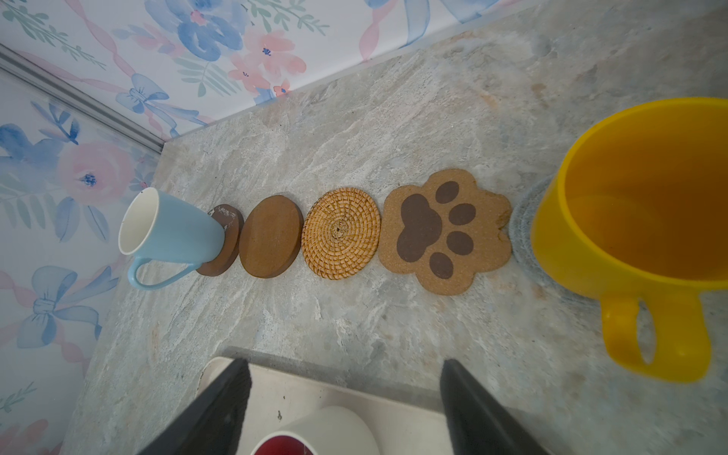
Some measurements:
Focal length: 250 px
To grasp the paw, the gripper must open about 12 cm.
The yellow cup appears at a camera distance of 18 cm.
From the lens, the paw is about 24 cm away.
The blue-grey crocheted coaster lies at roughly 22 cm from the camera.
